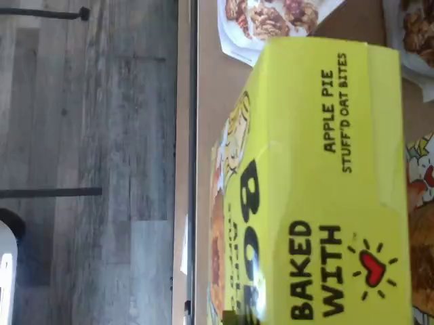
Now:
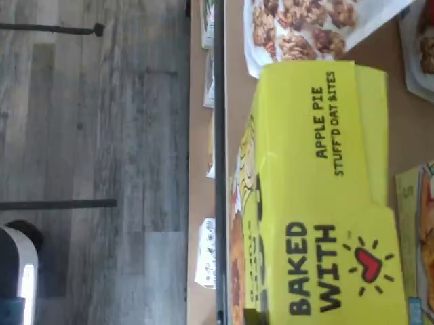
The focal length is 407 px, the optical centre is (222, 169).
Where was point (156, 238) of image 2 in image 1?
[143, 227]
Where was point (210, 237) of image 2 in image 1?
hidden
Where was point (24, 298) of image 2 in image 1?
[2, 289]
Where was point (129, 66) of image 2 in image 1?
[115, 51]
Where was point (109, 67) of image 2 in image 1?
[95, 52]
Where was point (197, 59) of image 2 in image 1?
[185, 45]
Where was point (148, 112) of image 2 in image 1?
[135, 98]
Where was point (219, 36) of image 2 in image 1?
[194, 12]
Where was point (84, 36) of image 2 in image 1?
[69, 20]
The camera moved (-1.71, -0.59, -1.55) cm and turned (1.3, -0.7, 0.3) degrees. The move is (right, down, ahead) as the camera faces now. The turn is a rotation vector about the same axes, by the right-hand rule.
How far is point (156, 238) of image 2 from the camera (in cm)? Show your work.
Match in image 1: (143, 227)
Lens distortion: small
Corrected for the turn = (143, 227) rotated by (-1.3, 0.7, -0.3) degrees = (148, 237)
Disparity in x = 148 - 156 = -8 px, too small to triangulate
Depth by eye ≈ 99.1 cm
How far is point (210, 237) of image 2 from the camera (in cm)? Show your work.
Match in image 1: hidden, so can't triangulate
Depth by eye ≈ 75.2 cm
